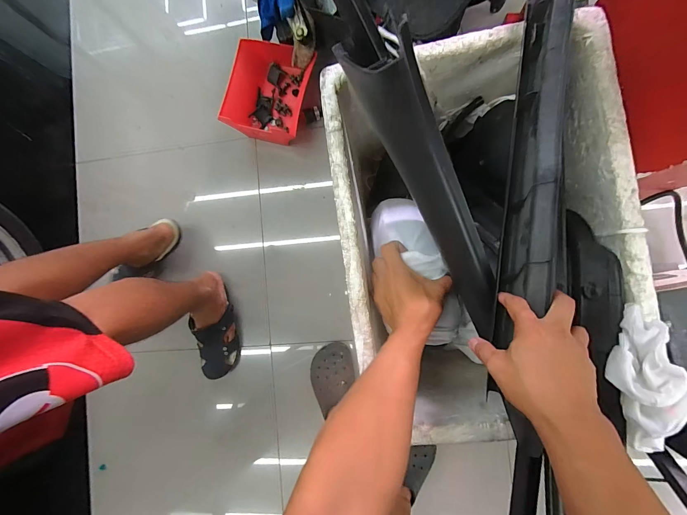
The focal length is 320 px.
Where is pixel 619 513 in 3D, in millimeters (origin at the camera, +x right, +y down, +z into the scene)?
(197, 183, 225)

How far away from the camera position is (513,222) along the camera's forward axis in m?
0.419

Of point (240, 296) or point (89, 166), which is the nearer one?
point (240, 296)

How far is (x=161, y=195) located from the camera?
1155 mm

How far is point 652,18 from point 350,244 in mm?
517

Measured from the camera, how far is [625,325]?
1.266 feet

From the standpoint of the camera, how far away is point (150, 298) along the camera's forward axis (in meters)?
0.572

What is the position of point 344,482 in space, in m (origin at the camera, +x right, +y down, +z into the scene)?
(0.001, 0.194, 0.273)

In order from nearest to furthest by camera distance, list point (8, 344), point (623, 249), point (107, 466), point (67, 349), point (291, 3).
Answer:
point (8, 344) < point (67, 349) < point (623, 249) < point (291, 3) < point (107, 466)

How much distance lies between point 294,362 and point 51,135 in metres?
1.077

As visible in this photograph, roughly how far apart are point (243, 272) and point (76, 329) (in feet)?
1.683

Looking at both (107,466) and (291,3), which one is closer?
(291,3)

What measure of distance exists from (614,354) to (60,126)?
1559 millimetres

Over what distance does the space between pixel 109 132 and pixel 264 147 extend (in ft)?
1.887

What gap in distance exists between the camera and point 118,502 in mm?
975

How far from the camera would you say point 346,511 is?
258 mm

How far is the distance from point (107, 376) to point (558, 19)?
0.720m

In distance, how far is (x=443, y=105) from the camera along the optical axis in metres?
0.578

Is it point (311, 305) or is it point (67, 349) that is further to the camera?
point (311, 305)

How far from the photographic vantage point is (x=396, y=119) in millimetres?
311

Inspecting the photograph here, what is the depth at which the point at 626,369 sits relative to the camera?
37.1cm

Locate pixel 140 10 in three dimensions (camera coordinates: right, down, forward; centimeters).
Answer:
(-80.4, -97.7, 124.9)

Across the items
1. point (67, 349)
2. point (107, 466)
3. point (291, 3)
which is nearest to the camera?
point (67, 349)
